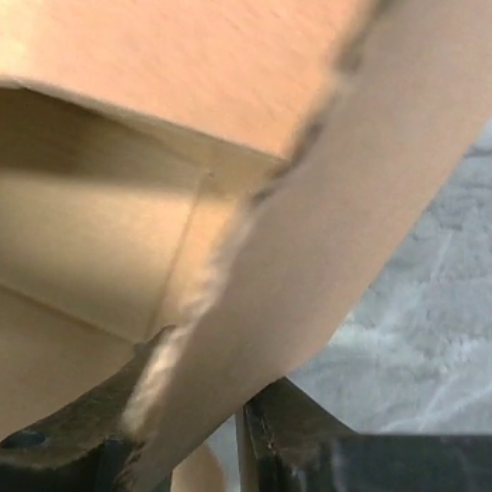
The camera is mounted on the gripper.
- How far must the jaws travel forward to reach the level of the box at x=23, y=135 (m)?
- Looks like 0.060 m.
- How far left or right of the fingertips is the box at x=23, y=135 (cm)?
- 5.8 cm to the left, more or less.
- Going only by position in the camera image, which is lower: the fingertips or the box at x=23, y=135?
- The fingertips are lower in the camera image.
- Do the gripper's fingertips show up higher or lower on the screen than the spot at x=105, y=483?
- In the picture, the gripper's fingertips appear higher than the spot at x=105, y=483.
